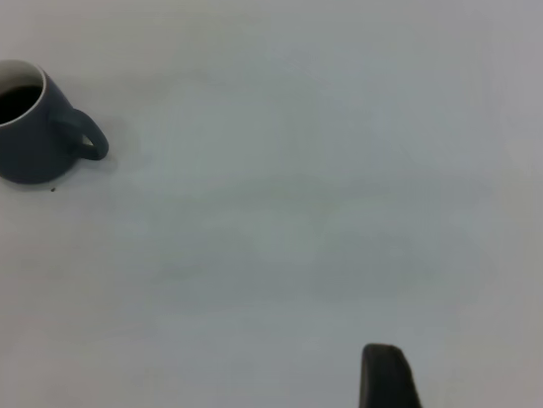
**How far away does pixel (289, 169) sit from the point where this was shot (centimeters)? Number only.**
55.9

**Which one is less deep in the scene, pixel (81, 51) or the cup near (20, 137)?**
cup near (20, 137)

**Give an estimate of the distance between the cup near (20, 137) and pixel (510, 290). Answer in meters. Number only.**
0.420

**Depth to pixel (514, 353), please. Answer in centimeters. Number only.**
46.7

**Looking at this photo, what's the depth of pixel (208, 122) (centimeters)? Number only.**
58.9

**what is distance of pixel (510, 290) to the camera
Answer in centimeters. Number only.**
49.3

